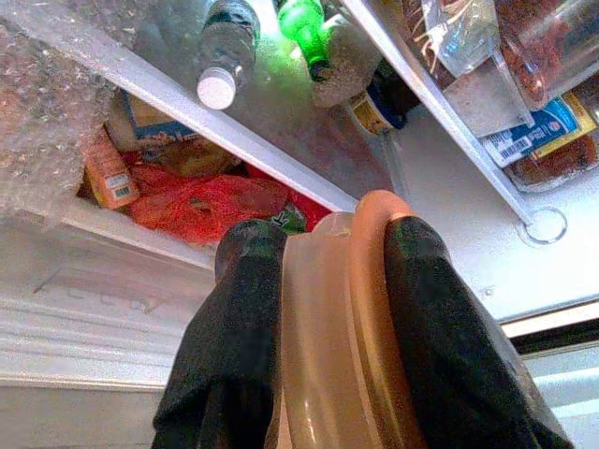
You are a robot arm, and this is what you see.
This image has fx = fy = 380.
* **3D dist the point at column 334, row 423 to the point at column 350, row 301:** 0.02 m
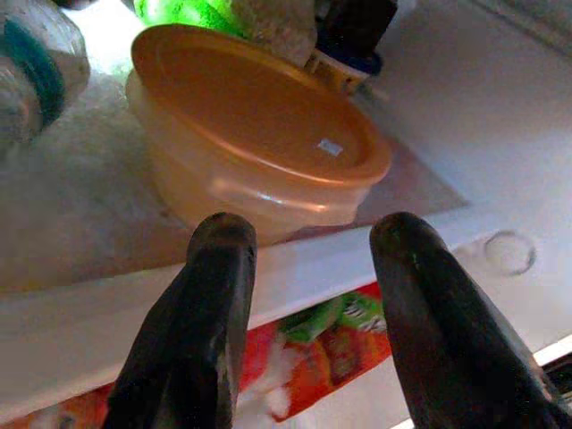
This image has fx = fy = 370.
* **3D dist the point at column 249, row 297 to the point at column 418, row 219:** 0.05 m
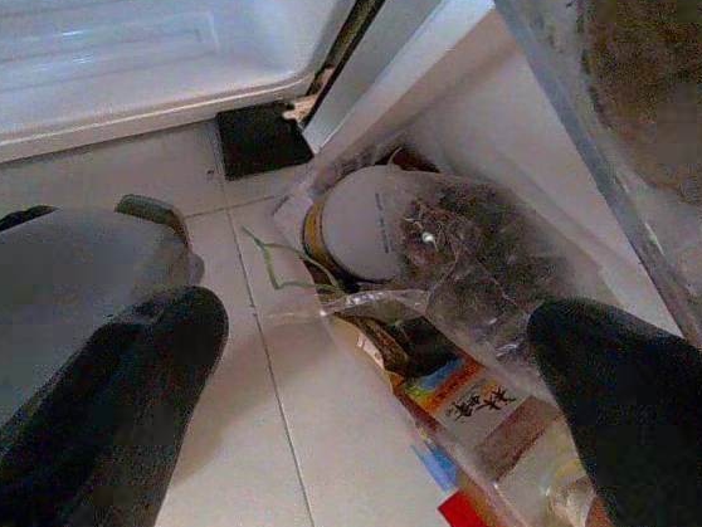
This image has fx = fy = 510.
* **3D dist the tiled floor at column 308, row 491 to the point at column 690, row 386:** 0.53 m
